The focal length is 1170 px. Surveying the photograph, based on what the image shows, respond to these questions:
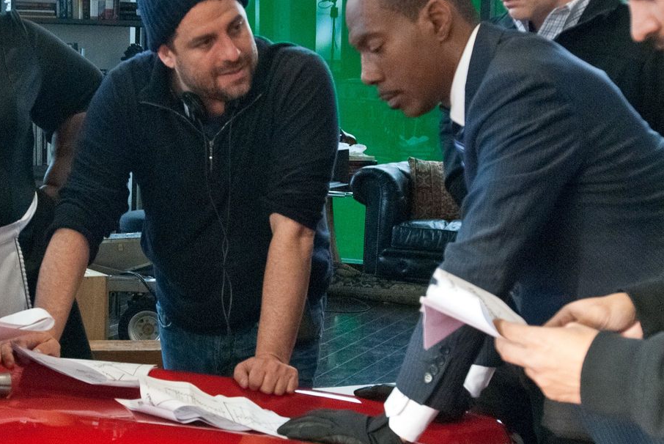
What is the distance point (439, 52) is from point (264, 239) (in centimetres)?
80

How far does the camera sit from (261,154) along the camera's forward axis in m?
2.74

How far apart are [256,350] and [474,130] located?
0.87 metres

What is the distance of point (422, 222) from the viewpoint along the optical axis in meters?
8.39

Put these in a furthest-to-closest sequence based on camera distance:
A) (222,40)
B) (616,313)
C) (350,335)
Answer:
1. (350,335)
2. (222,40)
3. (616,313)

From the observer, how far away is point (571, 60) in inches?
80.6

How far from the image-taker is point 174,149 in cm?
275

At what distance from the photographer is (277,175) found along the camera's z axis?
2.68 meters

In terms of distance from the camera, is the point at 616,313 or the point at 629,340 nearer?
the point at 629,340

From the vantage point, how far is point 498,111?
201cm

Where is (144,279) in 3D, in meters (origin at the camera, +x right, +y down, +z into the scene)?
(-0.95, 0.29, 5.84)

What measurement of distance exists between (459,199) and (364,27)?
2.63 ft

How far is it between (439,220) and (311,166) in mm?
5932

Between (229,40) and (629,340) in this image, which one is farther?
(229,40)

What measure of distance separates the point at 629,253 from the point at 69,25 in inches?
299

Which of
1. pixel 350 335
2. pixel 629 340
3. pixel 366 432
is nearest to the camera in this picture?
pixel 629 340

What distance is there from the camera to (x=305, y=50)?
2.80 meters

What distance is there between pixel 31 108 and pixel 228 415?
1.52 m

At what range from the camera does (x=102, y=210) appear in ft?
9.06

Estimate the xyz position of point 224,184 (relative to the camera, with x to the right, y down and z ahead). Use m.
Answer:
(-0.25, -0.09, 2.75)

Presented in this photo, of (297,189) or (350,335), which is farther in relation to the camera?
(350,335)

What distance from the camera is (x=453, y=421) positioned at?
2108 mm

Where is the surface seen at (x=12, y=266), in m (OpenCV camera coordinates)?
(-0.84, 0.12, 3.02)
